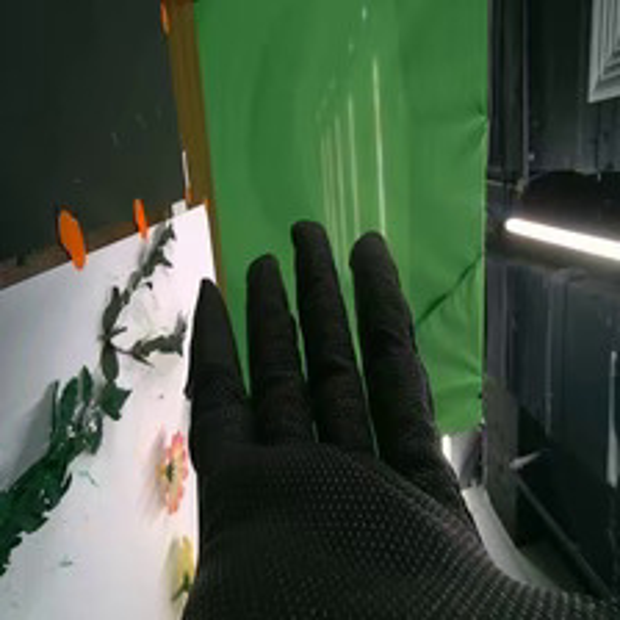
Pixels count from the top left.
Camera distance of pixel 192,228 (centimeters)? Leave out the unit.

38.7

What's the z-distance of pixel 178,170 from the camera (centimeters)? Leave out the unit.

35.9

Please tell me the depth of pixel 172,109 as seen from the camera. I need it in centimeters. Leave out the unit.

36.0

